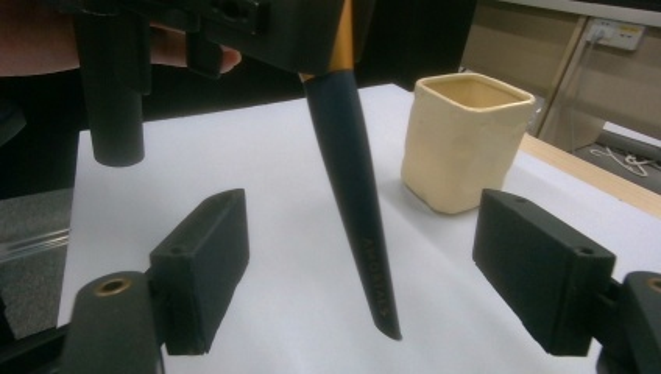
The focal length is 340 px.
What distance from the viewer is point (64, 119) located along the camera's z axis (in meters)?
0.98

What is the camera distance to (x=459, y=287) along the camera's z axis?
25.7 cm

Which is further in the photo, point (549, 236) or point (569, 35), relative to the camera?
point (569, 35)

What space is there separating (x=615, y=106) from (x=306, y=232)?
1655 mm

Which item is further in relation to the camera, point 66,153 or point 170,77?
point 66,153

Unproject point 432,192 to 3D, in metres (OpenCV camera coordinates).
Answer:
(0.096, 0.005, 0.317)

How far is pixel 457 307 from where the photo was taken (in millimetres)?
242

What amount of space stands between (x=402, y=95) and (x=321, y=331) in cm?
45.2

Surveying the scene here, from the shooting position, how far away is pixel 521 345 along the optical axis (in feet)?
0.72

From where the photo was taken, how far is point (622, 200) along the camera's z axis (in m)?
0.39

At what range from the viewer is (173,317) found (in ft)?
0.22

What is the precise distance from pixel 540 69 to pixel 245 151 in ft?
5.45

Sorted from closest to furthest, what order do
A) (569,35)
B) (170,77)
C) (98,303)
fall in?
(98,303) → (170,77) → (569,35)

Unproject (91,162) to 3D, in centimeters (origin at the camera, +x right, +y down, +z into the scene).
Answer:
(-26.4, -2.6, 37.1)

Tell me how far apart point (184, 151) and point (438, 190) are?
0.948 feet

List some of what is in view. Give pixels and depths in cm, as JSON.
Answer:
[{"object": "dark tapered handle", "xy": [354, 195], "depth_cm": 11.2}, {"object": "cup", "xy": [466, 144], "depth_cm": 27.4}]

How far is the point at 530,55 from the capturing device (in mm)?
1579

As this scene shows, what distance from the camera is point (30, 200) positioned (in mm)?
1275
